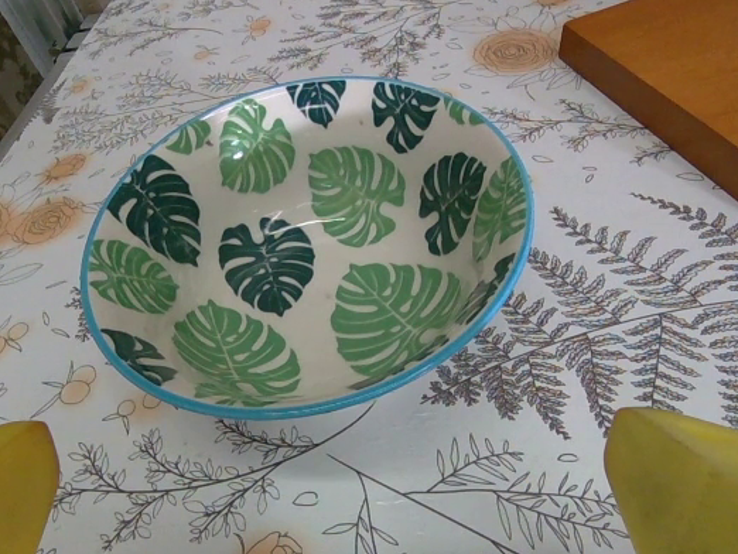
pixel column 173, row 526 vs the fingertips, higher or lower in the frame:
lower
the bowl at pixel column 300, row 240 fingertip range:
5 in
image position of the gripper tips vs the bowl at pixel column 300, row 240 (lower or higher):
lower
